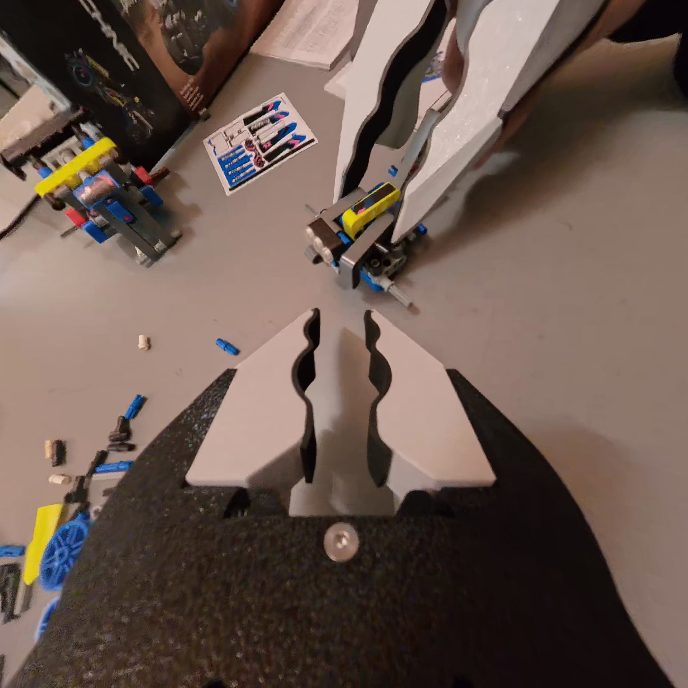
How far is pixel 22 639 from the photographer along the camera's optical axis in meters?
0.160

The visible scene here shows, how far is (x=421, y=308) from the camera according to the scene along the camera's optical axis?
0.170 m

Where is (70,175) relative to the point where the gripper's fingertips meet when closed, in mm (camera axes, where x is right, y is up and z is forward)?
(-172, 91, 29)

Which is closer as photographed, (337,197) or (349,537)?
(349,537)

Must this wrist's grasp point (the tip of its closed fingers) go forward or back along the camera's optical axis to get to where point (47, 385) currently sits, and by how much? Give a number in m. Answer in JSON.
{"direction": "forward", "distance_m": 0.061}

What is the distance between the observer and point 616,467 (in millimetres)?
127

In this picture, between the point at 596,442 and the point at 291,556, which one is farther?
the point at 596,442

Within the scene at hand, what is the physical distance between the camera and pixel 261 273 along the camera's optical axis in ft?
0.667

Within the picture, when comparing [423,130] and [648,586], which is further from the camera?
[423,130]

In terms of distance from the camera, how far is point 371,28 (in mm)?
130

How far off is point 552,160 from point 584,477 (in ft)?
0.601

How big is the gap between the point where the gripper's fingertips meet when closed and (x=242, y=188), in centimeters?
16.0

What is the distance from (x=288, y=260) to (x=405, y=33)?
0.414 feet

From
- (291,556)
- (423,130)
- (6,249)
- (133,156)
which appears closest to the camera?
(291,556)

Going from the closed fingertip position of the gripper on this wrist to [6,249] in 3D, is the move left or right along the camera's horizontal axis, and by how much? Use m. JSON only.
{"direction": "left", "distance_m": 0.325}

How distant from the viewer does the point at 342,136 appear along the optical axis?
147 mm

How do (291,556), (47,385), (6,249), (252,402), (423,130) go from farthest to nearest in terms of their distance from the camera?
1. (6,249)
2. (47,385)
3. (423,130)
4. (252,402)
5. (291,556)

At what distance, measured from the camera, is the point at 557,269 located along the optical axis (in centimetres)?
16.0

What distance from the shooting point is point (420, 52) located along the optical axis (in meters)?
0.133

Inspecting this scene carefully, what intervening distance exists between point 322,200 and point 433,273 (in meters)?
0.100

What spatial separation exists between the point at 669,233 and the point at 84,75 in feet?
1.239

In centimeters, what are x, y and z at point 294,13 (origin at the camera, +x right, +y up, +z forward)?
(-4.9, 32.6, 28.5)

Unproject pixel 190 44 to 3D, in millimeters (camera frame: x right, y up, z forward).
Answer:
(-130, 253, 243)

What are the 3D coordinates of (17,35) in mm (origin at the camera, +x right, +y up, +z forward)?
(-194, 183, 171)

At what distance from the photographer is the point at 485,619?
0.137 ft

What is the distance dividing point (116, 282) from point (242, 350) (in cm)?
13.5

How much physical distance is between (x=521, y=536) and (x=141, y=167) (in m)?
0.341
